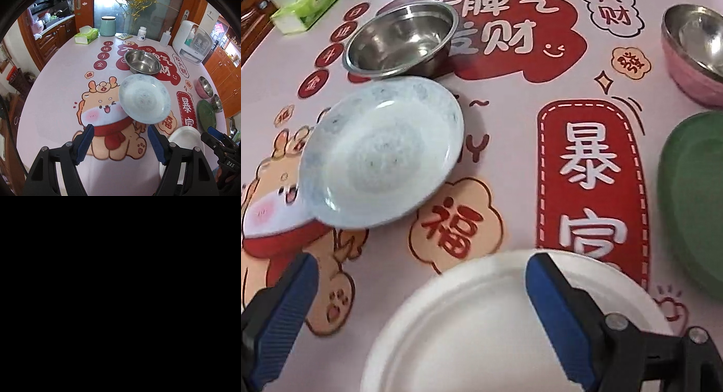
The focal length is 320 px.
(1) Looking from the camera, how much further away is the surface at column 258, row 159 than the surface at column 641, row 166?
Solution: 0.100 metres more distance.
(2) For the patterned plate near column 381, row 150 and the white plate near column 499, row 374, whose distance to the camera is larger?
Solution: The patterned plate, by depth.
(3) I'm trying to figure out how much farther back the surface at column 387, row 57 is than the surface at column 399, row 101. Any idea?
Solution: That's about 0.055 metres.
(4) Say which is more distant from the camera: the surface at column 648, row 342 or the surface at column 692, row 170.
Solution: That would be the surface at column 692, row 170.
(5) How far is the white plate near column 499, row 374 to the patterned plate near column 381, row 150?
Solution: Straight line: 0.237 metres.
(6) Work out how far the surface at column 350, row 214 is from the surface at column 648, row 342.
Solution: Estimated: 0.264 metres.
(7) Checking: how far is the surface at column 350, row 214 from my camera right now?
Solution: About 0.276 metres.
